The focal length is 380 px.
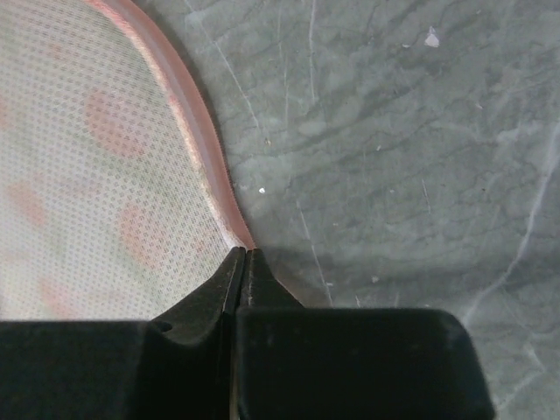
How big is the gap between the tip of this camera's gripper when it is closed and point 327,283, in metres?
0.035

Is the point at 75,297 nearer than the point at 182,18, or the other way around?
the point at 182,18

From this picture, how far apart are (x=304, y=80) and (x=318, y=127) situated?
0.057 feet

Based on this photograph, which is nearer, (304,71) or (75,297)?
(304,71)

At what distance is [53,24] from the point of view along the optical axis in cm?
15.1

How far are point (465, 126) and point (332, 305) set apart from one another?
8.4cm

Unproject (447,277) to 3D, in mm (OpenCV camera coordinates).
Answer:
(63, 26, 146)

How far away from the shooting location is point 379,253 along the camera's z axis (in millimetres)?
149

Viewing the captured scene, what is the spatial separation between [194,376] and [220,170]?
0.355 feet

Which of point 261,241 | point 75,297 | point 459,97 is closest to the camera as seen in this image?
point 459,97

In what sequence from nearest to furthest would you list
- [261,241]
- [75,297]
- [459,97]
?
[459,97] < [261,241] < [75,297]

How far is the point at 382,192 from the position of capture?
143 millimetres

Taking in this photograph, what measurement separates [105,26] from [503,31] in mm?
144

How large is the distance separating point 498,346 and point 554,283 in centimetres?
3.1

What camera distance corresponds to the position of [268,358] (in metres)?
0.031

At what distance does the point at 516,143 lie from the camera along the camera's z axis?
130mm

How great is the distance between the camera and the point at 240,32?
13.9 cm

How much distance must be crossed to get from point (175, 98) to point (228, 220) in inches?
2.01

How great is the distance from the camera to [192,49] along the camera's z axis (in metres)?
0.144

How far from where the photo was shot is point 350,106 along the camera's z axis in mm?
138

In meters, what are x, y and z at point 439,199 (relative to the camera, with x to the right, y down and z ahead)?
(0.057, -0.004, 0.139)

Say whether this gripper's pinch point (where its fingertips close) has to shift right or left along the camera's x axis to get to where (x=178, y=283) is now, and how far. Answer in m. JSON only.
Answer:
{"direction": "left", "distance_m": 0.032}

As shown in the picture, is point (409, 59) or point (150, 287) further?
point (150, 287)

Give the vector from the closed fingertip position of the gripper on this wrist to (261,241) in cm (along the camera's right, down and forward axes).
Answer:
(0.5, -0.5, 0.9)

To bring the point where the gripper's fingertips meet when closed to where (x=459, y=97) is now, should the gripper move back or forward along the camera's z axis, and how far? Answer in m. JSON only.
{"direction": "back", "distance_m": 0.019}

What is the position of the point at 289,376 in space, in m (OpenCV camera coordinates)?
(0.001, 0.013, 0.030)

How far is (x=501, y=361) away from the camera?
5.87 inches
